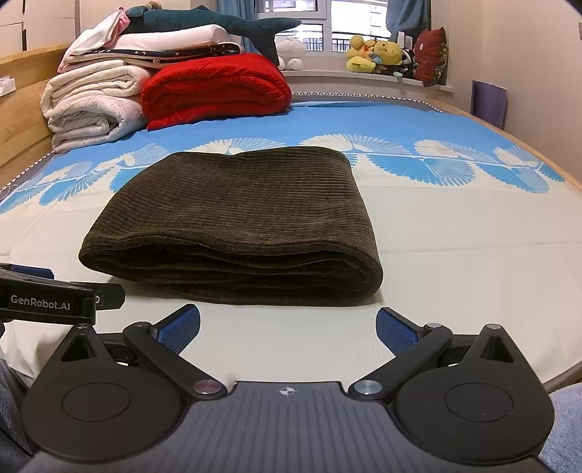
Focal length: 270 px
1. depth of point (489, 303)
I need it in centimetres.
~22.8 centimetres.
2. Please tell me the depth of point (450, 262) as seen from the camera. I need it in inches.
~11.2 inches.
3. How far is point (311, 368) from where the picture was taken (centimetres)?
~19.9 centimetres.
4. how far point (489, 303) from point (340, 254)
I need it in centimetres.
~18.1 centimetres.
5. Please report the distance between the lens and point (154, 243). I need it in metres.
~0.235 metres.
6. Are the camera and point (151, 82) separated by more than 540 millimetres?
Yep.
